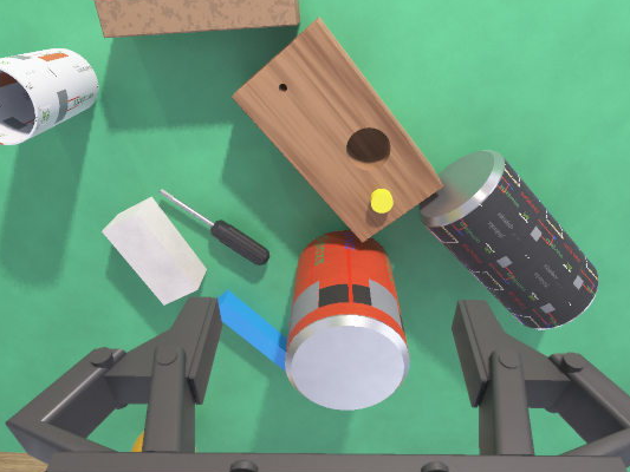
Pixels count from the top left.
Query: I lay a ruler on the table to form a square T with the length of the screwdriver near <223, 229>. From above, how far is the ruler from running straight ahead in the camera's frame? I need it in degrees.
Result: 38
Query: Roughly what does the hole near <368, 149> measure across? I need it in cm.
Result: 3
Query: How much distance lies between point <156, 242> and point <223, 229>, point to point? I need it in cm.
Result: 5
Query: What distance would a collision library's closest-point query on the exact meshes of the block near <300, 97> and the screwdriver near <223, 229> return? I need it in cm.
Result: 7
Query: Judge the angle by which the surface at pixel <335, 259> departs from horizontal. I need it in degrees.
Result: 90
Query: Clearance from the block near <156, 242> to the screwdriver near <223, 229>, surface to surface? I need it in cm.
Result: 1
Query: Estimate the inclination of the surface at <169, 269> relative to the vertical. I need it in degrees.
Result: 90
